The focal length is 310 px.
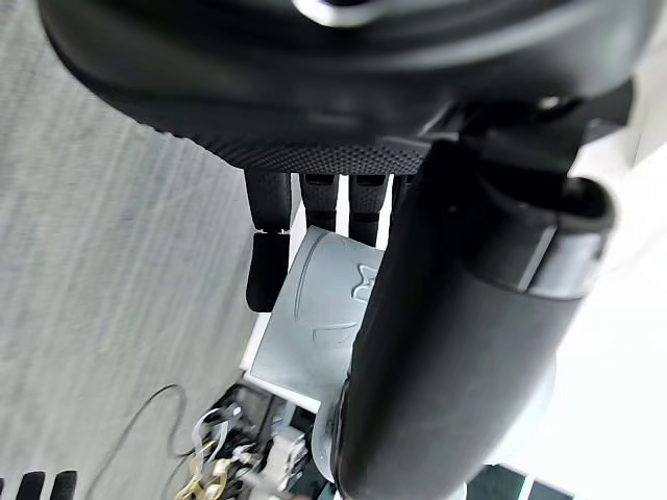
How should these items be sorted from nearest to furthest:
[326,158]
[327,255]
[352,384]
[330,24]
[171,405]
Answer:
[330,24], [352,384], [326,158], [327,255], [171,405]

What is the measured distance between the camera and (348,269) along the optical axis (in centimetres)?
12.5

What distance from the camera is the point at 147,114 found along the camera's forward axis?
0.181 feet

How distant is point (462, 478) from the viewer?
6.0 centimetres

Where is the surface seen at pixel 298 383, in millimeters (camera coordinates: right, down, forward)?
(-18, 42, 110)

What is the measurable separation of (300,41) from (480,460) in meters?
0.074

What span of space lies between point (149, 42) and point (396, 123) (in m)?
0.036

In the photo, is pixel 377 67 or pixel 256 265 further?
pixel 256 265

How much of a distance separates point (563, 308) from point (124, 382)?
127.0cm

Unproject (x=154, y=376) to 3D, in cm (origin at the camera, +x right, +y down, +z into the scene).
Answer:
(-69.2, 39.5, 111.6)

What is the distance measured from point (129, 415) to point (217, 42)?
4.472ft

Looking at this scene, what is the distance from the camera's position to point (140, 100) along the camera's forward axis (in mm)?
51

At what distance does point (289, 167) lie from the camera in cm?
9.4

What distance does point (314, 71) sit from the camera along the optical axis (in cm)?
4.2

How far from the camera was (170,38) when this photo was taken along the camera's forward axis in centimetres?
4.1

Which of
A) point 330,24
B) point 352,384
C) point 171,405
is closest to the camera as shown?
point 330,24

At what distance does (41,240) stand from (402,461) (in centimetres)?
93.9

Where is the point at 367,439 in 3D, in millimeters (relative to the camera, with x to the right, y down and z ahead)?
(4, 34, 61)

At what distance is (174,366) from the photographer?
3.909 ft

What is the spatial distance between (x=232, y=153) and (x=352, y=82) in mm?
54

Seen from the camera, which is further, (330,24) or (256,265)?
(256,265)

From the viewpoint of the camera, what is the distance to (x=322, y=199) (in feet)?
0.455

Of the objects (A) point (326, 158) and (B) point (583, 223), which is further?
(A) point (326, 158)
